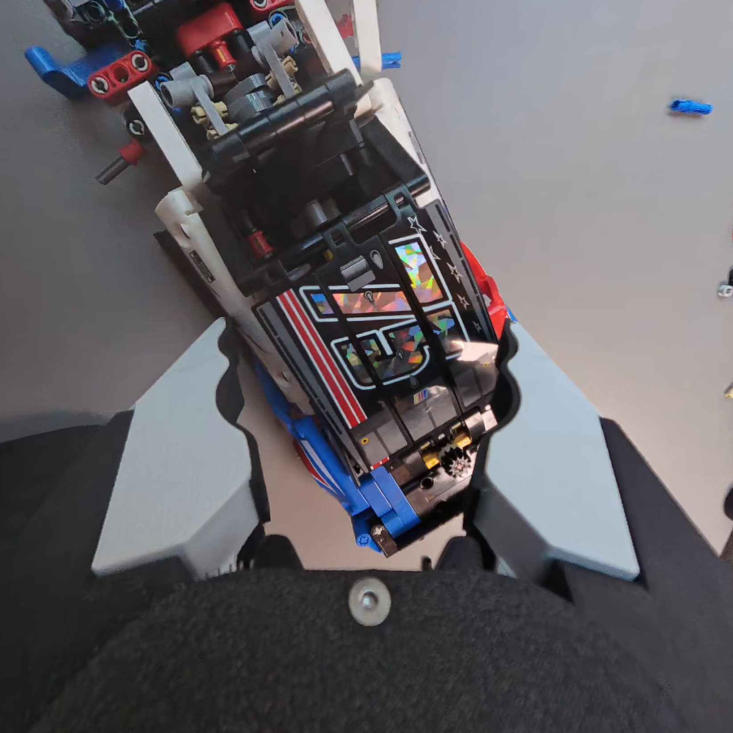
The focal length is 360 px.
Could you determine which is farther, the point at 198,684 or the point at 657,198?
the point at 657,198

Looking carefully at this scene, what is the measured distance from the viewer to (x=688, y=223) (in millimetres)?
215

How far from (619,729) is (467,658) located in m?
0.016

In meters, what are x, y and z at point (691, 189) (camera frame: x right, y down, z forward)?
(0.195, -0.107, 0.208)

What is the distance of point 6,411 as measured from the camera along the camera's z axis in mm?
174

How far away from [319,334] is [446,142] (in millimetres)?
128

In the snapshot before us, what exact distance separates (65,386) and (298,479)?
12.5 centimetres

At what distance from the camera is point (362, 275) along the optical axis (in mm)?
119

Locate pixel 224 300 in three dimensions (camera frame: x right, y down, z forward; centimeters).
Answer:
(-5.3, -2.5, 13.3)

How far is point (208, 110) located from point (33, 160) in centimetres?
8.8

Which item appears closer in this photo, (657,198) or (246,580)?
(246,580)

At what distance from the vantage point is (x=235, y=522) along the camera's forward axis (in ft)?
0.228

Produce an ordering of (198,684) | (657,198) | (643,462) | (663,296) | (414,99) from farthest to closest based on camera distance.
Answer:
(663,296) → (657,198) → (414,99) → (643,462) → (198,684)

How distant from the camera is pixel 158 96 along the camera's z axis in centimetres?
12.0

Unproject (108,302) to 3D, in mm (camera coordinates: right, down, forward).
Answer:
(-121, -31, 169)

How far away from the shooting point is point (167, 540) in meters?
0.063

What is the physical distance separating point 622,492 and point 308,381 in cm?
9.2

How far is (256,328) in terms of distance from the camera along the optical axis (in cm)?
13.4

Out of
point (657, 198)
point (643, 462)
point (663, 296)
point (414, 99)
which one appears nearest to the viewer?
point (643, 462)

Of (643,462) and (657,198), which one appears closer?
(643,462)

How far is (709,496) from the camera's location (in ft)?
0.953

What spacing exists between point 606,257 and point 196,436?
0.237 metres

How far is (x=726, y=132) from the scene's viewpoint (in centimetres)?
20.2
